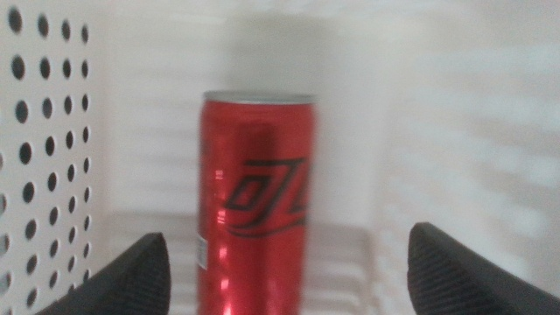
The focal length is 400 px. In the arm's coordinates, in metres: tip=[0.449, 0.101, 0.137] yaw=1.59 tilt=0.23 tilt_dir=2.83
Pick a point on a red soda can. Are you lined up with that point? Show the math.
Red soda can: pixel (255, 210)
Going straight down, the gripper lands at: (279, 205)
Error right in the picture ≈ -0.011 m
Error up in the picture ≈ -0.001 m
Picture right, in the arm's axes = (cos(yaw), sin(yaw)) = (cos(1.59), sin(1.59)) = (-0.019, 1.000)
Picture up, in the arm's axes = (-sin(yaw), cos(yaw)) = (-1.000, -0.019)
Move = error right × picture right + error up × picture up = -0.011 × (-0.019, 1.000) + (-0.001) × (-1.000, -0.019) = (0.001, -0.011) m
New position = tip + move = (0.449, 0.101) + (0.001, -0.011) = (0.450, 0.090) m
Distance to move = √(0.001² + (-0.011)²) = 0.011 m
Lined up (within 0.02 m)? 0.011 < 0.02, so yes
